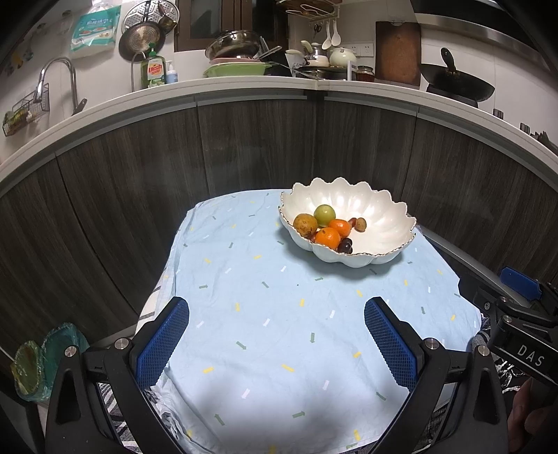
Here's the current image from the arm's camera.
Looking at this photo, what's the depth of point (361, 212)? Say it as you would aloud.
Four hundred ninety millimetres.

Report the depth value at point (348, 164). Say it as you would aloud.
Six hundred eighty-eight millimetres.

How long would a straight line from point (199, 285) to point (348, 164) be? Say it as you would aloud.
Six hundred seventeen millimetres.

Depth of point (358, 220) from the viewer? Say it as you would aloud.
Four hundred thirty millimetres.

